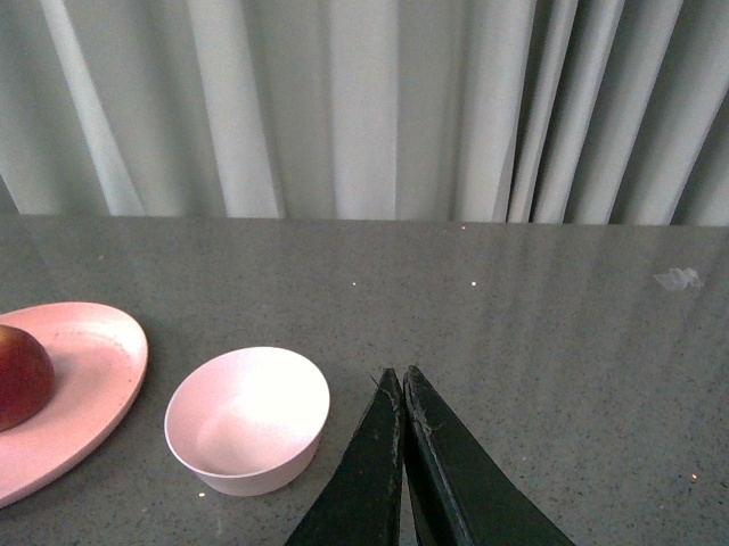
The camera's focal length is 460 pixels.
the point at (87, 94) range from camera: 23.6 in
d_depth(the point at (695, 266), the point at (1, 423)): 9.3 in
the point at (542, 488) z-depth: 13.0 in
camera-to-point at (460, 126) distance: 24.9 in
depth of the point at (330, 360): 17.4 in
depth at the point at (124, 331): 17.7 in
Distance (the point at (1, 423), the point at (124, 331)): 4.8 in
